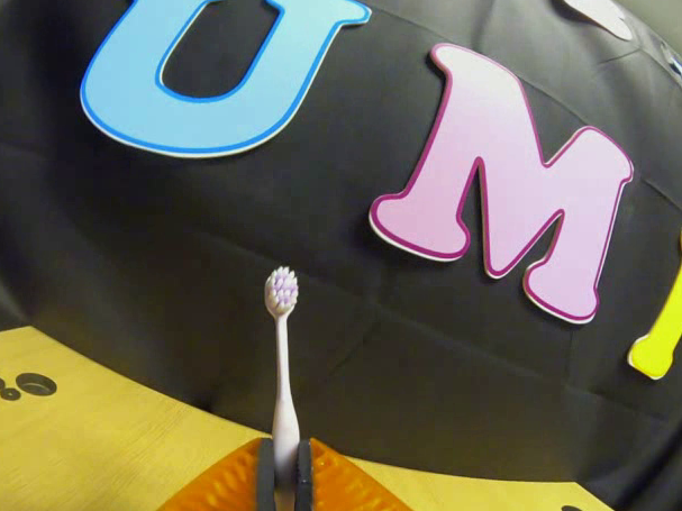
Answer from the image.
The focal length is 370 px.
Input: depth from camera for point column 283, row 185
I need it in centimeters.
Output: Somewhere near 36.0cm.
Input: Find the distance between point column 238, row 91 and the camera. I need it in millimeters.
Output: Maybe 339mm.
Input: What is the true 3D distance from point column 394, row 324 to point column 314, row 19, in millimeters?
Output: Somewhere around 416mm.
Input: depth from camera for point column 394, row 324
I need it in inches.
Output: That's 15.4in.
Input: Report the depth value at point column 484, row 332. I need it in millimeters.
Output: Maybe 396mm.
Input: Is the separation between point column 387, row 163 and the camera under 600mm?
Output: yes
